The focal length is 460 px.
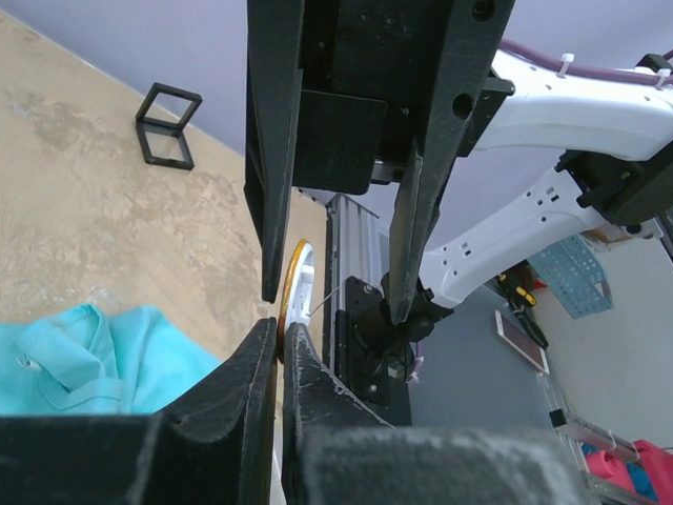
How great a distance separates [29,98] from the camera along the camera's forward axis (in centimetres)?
51.5

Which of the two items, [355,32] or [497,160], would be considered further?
[497,160]

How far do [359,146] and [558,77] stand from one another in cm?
21.9

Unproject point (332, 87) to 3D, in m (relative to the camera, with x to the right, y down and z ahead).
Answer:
(-0.002, -0.067, 0.184)

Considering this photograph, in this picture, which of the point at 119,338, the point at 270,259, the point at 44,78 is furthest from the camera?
the point at 44,78

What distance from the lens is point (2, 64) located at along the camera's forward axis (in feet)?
1.695

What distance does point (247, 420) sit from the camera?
0.235ft

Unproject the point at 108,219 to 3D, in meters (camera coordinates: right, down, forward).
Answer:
(-0.258, -0.037, 0.495)

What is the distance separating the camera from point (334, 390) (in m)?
0.089

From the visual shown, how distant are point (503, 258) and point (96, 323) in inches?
16.35

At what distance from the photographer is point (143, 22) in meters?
0.631

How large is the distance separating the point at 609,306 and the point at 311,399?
1204 mm

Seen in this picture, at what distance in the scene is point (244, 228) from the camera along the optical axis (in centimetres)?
63.6

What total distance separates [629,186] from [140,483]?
48.0cm

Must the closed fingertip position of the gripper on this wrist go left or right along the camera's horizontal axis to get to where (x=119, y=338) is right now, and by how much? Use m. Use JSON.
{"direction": "left", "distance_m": 0.183}

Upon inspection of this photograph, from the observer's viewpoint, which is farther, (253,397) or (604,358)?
(604,358)

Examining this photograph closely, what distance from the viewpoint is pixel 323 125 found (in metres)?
0.193

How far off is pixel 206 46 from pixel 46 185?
322 millimetres

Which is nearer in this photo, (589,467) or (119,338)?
(119,338)

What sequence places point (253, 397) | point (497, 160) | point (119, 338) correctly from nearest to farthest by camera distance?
1. point (253, 397)
2. point (119, 338)
3. point (497, 160)

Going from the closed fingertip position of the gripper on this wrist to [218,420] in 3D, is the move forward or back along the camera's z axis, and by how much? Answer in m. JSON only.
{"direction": "back", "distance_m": 0.077}

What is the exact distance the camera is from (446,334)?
0.813 meters

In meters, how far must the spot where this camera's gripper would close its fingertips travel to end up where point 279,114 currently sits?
0.076

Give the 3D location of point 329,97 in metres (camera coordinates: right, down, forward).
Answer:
(-0.003, -0.063, 0.185)

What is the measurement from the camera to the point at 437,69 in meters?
0.168

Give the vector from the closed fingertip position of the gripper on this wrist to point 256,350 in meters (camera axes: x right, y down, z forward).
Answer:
(-0.002, -0.001, -0.037)

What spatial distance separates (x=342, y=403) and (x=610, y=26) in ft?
2.489
